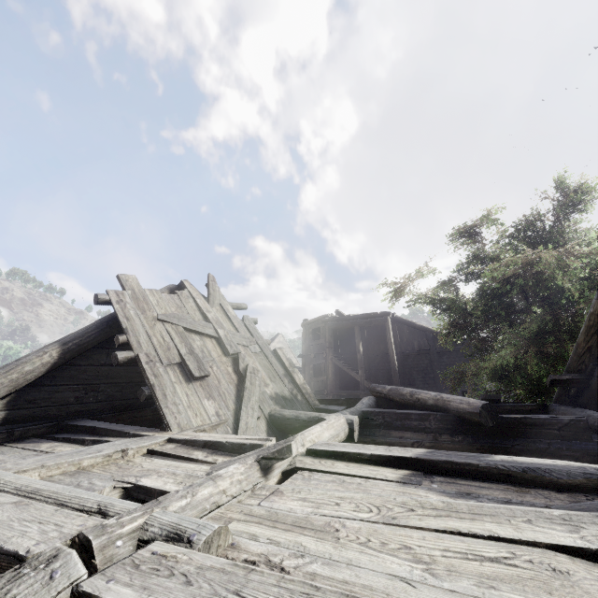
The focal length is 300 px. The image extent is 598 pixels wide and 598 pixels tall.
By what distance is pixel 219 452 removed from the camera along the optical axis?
12.4 ft

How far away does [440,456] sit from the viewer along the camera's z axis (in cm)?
301

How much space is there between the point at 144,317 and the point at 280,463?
4345 mm

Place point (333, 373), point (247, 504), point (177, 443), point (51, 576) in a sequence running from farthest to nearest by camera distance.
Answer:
point (333, 373), point (177, 443), point (247, 504), point (51, 576)

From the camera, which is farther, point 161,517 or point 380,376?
point 380,376

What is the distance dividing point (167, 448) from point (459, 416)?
5524 mm

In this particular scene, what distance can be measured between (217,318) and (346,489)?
566cm

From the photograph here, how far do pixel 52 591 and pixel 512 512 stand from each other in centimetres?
244

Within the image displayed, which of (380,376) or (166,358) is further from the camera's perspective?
(380,376)

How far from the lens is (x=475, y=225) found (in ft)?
42.5

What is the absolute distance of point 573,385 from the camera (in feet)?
21.8

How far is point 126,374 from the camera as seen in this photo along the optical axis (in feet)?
21.6

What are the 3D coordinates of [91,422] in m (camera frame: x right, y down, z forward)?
(-3.57, 2.13, 5.14)

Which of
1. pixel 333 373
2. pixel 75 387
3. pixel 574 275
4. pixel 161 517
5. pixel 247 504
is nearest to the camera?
pixel 161 517

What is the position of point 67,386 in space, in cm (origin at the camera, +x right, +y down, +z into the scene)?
(-426, 161, 551)

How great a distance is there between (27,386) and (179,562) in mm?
5426

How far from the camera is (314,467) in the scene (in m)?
2.94

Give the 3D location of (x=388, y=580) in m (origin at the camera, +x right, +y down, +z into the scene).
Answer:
(0.41, 1.31, 1.39)

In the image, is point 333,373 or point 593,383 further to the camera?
point 333,373

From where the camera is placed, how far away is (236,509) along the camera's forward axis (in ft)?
6.95

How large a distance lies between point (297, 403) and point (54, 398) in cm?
473

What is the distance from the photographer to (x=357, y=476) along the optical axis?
2.75 metres

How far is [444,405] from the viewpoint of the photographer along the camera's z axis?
6.57m
